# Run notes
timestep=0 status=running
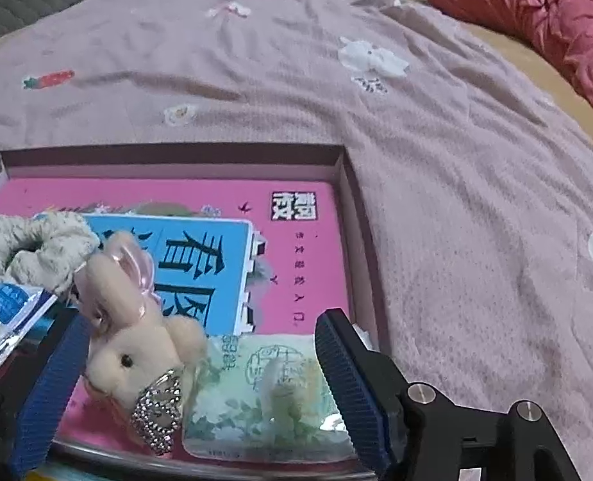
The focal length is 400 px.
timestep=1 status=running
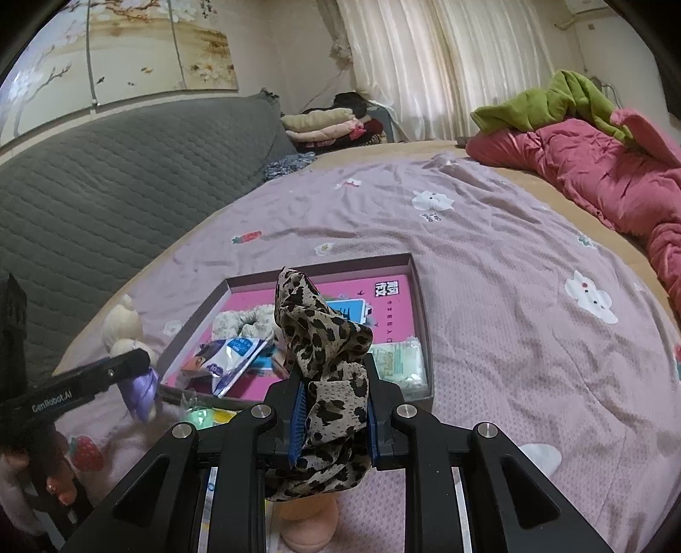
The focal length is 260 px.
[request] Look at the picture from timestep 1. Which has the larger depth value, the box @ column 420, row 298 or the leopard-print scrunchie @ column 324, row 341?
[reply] The box
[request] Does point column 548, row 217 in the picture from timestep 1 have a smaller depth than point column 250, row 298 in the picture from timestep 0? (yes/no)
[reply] No
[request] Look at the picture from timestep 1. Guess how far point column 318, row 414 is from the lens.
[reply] ~79 millimeters
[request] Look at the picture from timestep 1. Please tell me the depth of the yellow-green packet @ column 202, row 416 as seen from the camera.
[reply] ~180 millimeters
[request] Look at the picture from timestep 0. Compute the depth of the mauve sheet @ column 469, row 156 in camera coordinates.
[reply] ~322 millimeters
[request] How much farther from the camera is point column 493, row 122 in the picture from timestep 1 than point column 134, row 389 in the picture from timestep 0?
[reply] 579 millimeters
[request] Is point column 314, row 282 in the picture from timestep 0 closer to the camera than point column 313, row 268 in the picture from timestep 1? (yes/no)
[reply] Yes
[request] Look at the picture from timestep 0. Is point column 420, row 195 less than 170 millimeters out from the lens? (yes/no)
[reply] No
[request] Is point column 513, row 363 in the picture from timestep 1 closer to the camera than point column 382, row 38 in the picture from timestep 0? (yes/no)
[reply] Yes
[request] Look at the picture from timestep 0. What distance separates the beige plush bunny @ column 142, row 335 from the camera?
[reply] ~139 millimeters
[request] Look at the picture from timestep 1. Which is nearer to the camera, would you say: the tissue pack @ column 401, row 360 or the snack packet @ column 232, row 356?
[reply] The tissue pack
